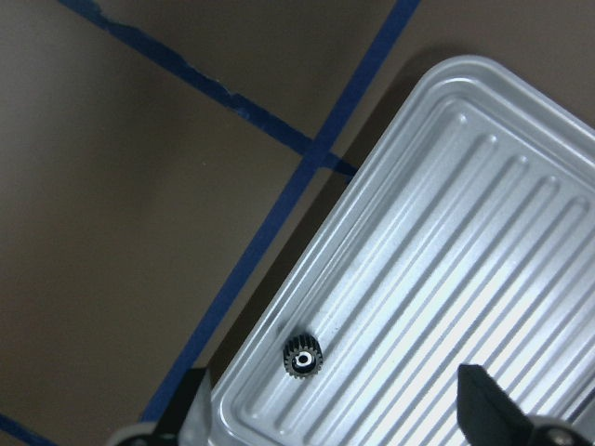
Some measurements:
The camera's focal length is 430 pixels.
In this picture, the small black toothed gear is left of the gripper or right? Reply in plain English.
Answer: Left, as far as I can tell.
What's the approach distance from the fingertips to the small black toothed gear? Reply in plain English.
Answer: That'd be 7.5 cm.
